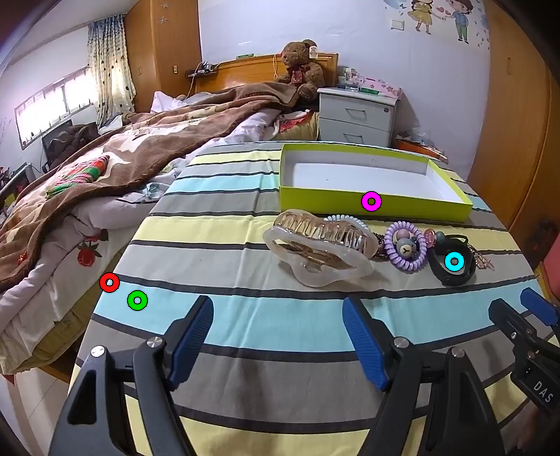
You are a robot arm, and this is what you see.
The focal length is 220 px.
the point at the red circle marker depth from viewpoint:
0.176 metres
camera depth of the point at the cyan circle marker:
0.180 metres
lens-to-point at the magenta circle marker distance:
0.222 metres
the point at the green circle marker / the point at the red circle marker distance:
0.053 metres
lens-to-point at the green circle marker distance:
0.163 metres
